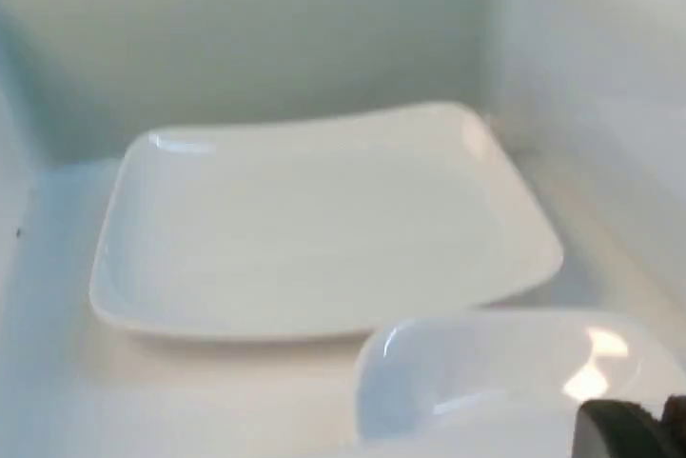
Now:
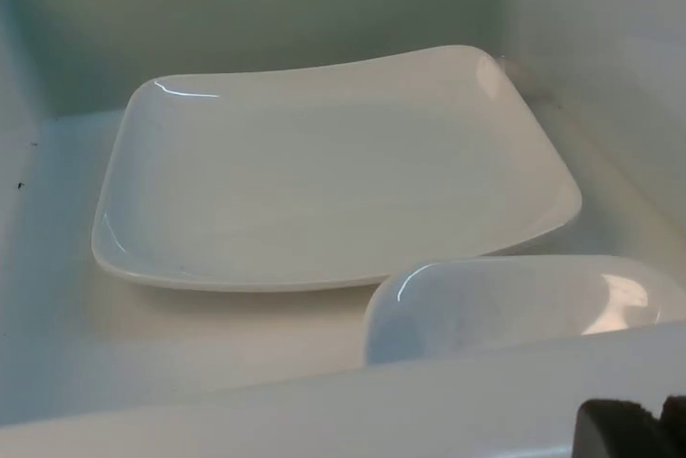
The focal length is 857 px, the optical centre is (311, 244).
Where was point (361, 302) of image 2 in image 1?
[351, 353]
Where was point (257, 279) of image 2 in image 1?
[250, 329]
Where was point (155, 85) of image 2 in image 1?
[151, 138]
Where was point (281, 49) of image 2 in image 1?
[273, 103]
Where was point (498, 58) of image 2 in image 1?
[482, 114]
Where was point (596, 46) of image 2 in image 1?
[574, 106]
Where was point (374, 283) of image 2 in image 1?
[362, 334]
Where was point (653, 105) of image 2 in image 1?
[628, 164]
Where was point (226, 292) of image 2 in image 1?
[221, 342]
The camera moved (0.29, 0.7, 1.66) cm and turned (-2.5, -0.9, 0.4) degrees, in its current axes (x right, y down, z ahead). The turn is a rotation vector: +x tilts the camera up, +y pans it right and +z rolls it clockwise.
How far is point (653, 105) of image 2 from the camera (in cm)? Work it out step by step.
Match in image 1: (628, 164)
Lens distortion: small
Without the rotation = (628, 164) rotated by (2.5, 0.9, -0.4) degrees = (644, 123)
Shift in y = 123 − 105 = 18 px
Pixels from centre = 123 − 244 = -121 px
Depth = (focal length × move down − pixels from centre × move ahead) / shift = (857 × 0.7 − (-121) × 1.66) / 18 = (599.9 − (-200.86)) / 18 = 800.76 / 18 = 44.5 cm
